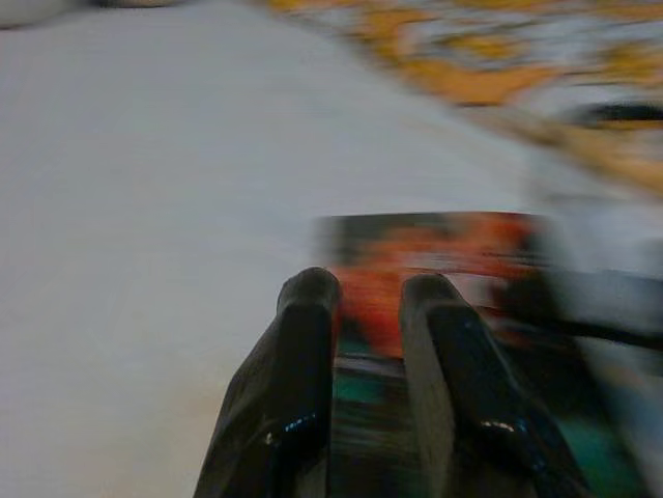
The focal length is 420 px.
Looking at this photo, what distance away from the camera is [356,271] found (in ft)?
0.822

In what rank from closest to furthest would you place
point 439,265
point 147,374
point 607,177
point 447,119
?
1. point 147,374
2. point 439,265
3. point 607,177
4. point 447,119

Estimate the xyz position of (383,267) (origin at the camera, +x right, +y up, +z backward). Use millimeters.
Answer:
(27, -9, -253)

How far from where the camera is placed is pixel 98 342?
21.5 cm

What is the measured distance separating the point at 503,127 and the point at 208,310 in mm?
335

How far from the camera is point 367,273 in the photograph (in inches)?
9.83

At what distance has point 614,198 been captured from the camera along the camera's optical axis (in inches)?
12.89

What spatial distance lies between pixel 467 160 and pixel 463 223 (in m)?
0.105

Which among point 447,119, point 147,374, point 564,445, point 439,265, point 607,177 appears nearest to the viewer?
point 564,445

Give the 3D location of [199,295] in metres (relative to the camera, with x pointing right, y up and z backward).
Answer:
(-0.080, -0.025, -0.241)

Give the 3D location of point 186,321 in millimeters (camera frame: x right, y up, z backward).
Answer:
(-82, -37, -227)

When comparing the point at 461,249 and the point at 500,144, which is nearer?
the point at 461,249

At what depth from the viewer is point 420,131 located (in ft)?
1.343

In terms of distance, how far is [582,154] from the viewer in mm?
359

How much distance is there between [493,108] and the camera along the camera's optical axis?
0.433 m

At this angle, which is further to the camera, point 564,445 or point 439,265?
point 439,265

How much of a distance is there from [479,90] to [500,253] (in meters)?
0.273

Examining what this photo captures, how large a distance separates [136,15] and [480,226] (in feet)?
2.877

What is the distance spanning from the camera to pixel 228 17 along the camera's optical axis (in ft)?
2.681

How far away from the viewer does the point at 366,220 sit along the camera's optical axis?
29.1cm

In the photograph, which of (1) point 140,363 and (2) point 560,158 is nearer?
(1) point 140,363

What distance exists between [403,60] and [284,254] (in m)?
0.374

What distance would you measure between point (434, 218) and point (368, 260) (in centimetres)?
6.5
